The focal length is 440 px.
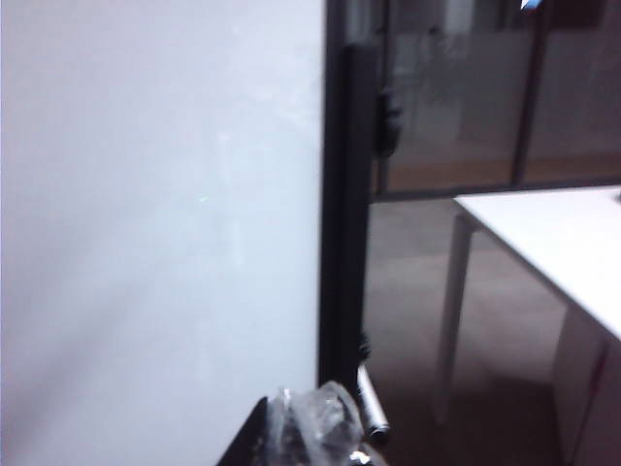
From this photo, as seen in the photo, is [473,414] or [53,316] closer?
[53,316]

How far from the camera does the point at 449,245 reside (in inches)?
103.12

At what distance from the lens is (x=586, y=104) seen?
10.003ft

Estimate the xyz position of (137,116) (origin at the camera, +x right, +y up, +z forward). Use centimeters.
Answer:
(-11.8, 7.7, 29.4)

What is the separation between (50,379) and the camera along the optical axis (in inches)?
14.07

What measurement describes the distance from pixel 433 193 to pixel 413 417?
2.079m

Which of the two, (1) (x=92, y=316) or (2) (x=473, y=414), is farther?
(2) (x=473, y=414)

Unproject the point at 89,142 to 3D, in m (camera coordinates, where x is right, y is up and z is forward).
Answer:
(-0.150, 0.059, 0.295)

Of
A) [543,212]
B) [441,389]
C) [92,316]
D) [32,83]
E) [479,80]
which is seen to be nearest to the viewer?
[32,83]

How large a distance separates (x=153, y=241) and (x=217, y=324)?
0.089 metres

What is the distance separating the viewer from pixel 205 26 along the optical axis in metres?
0.281

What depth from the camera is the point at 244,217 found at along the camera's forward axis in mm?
336

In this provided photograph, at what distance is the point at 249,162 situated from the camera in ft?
1.050

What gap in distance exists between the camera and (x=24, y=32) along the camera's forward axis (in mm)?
264

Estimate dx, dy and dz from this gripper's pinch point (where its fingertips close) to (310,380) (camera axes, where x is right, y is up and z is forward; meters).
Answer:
(0.003, -0.101, 0.315)

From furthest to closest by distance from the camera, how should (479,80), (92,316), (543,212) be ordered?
(479,80) → (543,212) → (92,316)

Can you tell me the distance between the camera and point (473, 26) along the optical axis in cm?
283.3

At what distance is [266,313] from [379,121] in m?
0.181

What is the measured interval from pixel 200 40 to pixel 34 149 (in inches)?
5.13

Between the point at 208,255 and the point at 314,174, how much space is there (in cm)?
10.4

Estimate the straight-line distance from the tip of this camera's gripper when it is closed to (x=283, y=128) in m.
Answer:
0.246

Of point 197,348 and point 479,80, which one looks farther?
point 479,80

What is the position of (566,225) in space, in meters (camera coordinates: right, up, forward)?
(0.588, 0.014, 1.043)

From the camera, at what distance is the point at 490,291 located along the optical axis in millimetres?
2151

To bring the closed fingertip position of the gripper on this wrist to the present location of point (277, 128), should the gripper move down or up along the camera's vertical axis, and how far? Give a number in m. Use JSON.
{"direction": "up", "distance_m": 0.110}

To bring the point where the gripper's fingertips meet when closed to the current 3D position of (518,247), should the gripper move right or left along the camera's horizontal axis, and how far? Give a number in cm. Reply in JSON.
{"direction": "right", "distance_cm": 44.0}

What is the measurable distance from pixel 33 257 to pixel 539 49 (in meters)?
3.308
